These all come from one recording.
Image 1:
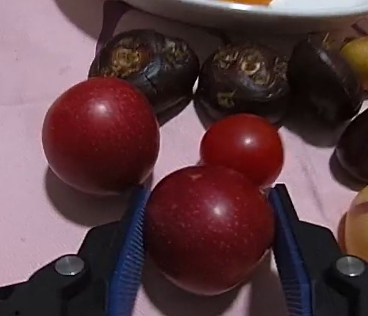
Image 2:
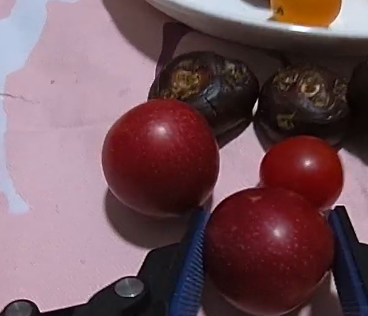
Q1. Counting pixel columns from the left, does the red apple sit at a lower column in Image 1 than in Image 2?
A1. Yes.

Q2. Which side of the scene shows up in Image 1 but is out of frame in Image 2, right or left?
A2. Right.

